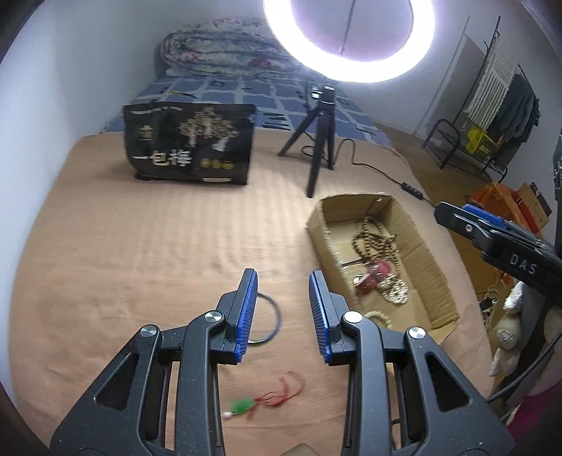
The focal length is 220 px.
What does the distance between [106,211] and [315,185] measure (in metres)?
0.392

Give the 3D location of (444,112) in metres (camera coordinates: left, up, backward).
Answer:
(-1.652, 1.109, -1.526)

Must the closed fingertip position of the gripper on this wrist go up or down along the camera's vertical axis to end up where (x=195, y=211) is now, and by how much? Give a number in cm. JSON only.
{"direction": "up", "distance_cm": 5.1}

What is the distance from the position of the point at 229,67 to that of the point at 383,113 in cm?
141.5

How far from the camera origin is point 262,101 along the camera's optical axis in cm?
68.6

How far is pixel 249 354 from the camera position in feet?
0.713

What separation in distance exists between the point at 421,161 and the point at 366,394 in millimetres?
1827

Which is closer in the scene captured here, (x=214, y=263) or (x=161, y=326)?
(x=161, y=326)

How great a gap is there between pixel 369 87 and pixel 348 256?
1.688m

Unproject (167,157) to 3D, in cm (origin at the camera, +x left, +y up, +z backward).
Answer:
(19.7, 11.0, -32.3)

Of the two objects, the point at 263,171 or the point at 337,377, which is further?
the point at 263,171

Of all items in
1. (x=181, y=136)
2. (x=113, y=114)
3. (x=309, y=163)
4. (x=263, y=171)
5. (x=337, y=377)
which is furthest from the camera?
(x=113, y=114)

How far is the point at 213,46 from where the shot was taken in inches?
28.00

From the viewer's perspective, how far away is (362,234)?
34.7 centimetres

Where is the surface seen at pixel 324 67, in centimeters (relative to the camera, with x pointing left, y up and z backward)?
(-6.5, 23.5, -26.5)

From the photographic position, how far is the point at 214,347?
0.064 meters

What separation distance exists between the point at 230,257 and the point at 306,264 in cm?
10.9

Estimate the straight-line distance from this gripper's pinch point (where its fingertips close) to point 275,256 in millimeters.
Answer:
178

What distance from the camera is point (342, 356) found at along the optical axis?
63mm

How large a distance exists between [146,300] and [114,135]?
454mm

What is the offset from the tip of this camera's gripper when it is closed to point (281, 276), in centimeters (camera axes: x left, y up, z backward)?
(0.0, -4.1, -15.9)

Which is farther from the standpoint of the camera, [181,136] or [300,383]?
[181,136]

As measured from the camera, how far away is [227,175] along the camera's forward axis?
0.358 m

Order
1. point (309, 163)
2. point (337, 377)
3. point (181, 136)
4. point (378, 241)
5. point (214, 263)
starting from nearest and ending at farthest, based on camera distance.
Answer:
point (337, 377), point (214, 263), point (181, 136), point (378, 241), point (309, 163)

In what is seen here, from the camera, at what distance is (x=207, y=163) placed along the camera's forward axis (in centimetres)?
34.0

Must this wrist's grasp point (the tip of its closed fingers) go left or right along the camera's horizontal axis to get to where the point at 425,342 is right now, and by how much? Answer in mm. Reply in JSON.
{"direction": "right", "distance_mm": 51}

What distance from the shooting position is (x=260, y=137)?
498mm
